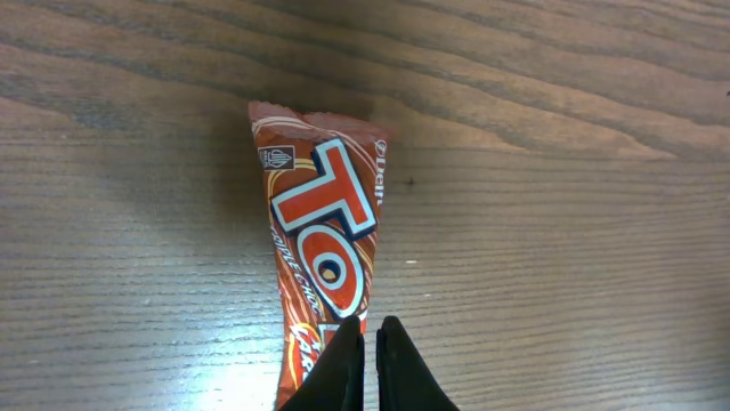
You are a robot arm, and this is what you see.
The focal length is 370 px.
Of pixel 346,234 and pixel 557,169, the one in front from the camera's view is pixel 346,234.
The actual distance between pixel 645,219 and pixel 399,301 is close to 148 mm.
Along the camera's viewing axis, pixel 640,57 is 196 mm out.
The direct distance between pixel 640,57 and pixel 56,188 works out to 274 mm.
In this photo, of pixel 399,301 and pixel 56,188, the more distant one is pixel 399,301.
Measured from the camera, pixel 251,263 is 148 mm away.
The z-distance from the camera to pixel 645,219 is 203 mm.
